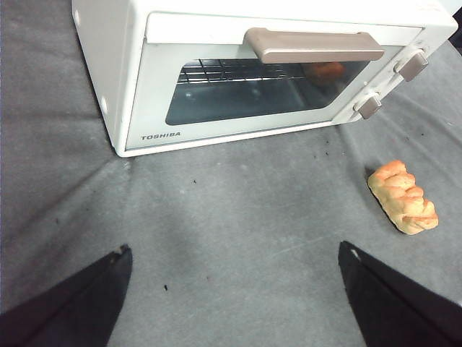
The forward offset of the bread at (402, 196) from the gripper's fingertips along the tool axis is 297 millimeters.
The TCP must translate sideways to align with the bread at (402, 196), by 221 millimeters right.
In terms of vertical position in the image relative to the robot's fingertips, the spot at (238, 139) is further up.
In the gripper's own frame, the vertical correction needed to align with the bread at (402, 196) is 111 millimeters down.
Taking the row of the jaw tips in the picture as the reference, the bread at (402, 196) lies above it.
